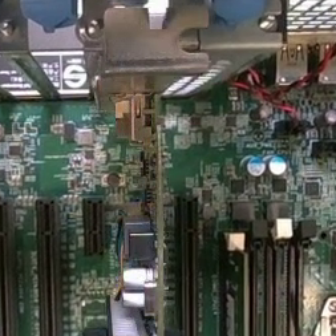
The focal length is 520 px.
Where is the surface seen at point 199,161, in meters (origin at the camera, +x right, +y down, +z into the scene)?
(0.014, -0.003, 0.238)

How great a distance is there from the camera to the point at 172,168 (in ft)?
0.78

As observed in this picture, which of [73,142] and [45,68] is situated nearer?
[45,68]

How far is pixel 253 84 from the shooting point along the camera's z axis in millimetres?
221

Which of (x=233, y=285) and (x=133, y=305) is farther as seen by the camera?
(x=233, y=285)

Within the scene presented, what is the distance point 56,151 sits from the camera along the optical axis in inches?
9.02

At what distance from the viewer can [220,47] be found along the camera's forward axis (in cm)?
12.6

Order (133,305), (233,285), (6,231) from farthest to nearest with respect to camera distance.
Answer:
(233,285)
(6,231)
(133,305)

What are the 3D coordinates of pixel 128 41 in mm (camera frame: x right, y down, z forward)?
(-10, -30, 125)

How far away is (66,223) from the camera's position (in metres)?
0.23

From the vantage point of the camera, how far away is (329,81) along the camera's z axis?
22.7 centimetres

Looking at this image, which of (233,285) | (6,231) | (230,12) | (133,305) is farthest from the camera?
(233,285)

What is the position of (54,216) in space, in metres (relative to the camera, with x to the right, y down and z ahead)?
(-0.049, 0.021, 0.222)

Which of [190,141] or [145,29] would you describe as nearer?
[145,29]

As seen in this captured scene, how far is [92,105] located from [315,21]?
3.78 inches

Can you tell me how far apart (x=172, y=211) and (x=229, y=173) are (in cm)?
3.1

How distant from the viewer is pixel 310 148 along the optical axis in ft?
0.80

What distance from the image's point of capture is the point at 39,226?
22.2cm

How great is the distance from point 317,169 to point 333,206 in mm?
18

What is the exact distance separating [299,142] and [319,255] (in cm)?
5.2

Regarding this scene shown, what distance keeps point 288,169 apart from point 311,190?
0.01m

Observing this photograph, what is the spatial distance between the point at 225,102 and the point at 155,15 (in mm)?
118

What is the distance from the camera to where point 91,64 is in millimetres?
147
